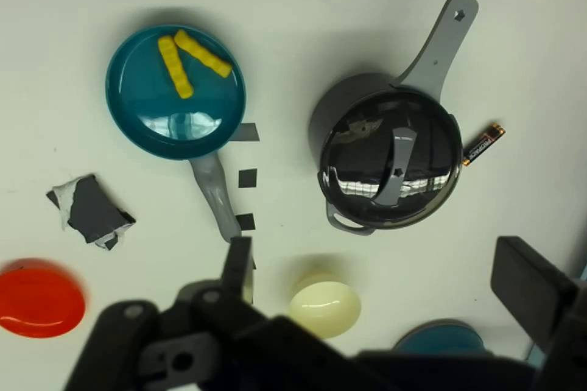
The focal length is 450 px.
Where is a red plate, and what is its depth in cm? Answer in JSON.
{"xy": [36, 302], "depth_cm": 47.6}
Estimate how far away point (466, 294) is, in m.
0.547
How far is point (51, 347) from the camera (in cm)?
51.5
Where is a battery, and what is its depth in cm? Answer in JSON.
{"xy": [483, 144], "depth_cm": 43.5}
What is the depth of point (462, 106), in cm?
42.9
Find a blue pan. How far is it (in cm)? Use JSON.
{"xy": [139, 95], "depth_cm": 38.7}
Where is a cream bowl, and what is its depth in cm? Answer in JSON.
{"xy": [324, 309], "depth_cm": 51.6}
